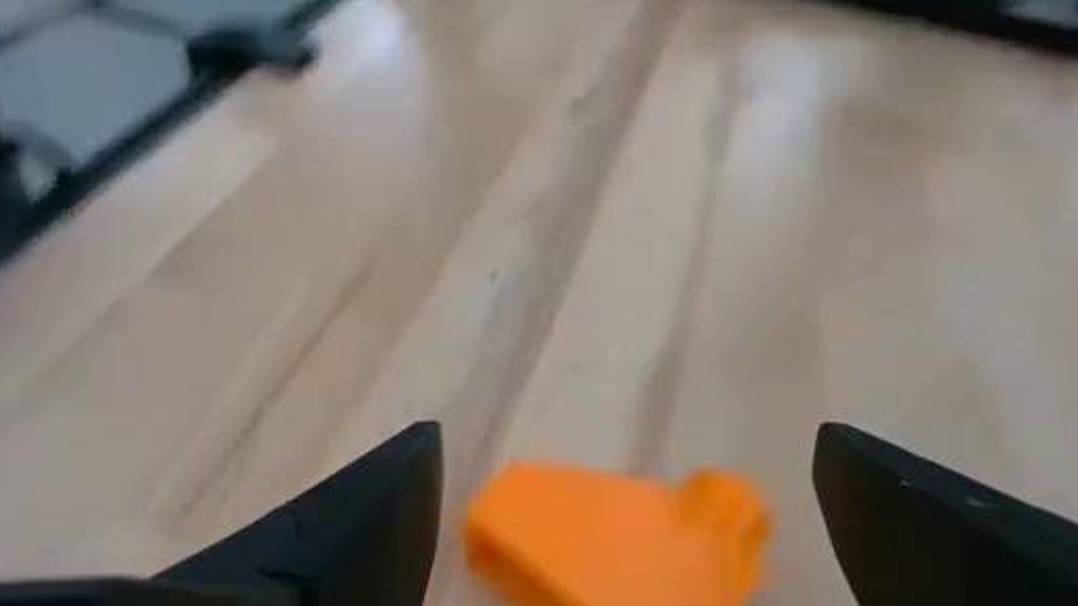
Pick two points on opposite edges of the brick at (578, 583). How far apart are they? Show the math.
True span ~ 7.0 cm
Endpoints: (478, 579), (753, 591)
Apparent span = sqrt((753 - 478)**2 + (591 - 579)**2) = 275 px
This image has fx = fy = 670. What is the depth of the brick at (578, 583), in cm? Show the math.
Distance = focal length * true span / apparent span = 670 * 7.0 / 275 = 17.1 cm
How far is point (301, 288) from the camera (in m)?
0.24
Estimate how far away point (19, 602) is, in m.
0.04
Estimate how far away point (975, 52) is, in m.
0.44
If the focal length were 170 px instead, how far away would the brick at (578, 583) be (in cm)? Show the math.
Distance = focal length * true span / apparent span = 170 * 7.0 / 275 = 4.3 cm
